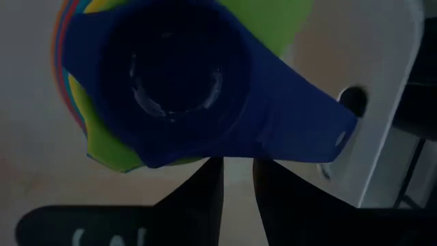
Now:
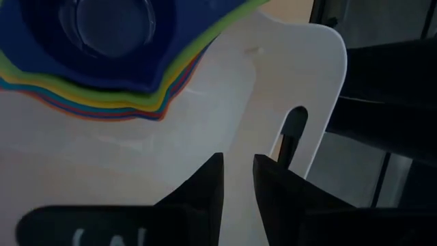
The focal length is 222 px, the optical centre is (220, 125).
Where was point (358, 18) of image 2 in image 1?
out of view
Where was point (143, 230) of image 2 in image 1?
on the gripper
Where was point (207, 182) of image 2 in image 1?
on the gripper
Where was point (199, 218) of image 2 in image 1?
on the gripper
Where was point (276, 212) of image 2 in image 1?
on the gripper
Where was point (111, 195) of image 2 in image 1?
[139, 171]
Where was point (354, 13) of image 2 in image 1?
out of view
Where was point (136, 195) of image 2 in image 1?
[164, 172]
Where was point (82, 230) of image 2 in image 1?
on the gripper
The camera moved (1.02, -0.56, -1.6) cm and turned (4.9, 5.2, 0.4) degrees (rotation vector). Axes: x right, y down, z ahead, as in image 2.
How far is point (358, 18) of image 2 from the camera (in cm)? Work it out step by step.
Match in image 1: out of view, so can't triangulate
Depth by eye ≈ 144.6 cm
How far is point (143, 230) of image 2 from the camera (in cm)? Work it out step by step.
Match in image 1: it moves with the camera, so can't triangulate
Depth by eye ≈ 3.6 cm
